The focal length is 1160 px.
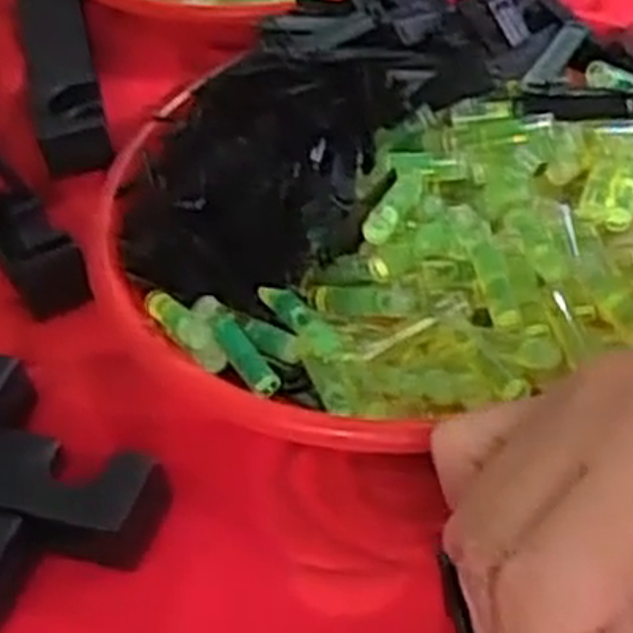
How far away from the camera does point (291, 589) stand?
1.156 ft

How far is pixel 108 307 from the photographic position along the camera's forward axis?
427 millimetres

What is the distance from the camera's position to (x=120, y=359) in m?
0.413

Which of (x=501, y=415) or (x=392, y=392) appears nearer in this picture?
(x=501, y=415)

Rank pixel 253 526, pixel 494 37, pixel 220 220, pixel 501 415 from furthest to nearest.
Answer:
pixel 494 37 → pixel 220 220 → pixel 253 526 → pixel 501 415

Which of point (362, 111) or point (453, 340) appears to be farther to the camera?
point (362, 111)

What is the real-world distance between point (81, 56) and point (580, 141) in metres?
0.240

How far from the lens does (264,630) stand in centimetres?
34.4

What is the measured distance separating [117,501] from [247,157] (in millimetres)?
138

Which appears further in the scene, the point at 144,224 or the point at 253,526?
the point at 144,224

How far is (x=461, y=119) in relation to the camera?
1.433ft

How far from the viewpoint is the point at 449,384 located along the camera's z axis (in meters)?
0.364

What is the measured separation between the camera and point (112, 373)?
414 mm

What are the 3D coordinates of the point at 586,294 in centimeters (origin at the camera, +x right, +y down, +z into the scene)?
(8.9, -0.7, 38.4)

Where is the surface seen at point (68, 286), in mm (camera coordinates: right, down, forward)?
(-94, -11, 444)

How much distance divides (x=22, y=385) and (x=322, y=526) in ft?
0.390

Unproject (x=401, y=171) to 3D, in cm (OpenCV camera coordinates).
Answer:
(3.1, -5.3, 42.3)

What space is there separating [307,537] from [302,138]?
5.72 inches

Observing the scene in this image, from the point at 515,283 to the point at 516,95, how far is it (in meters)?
0.085

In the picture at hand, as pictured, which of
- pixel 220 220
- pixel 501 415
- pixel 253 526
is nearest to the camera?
pixel 501 415

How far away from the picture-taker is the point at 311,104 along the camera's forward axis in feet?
1.401

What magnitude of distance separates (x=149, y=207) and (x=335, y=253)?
75 millimetres

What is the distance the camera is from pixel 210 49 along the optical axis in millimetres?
574
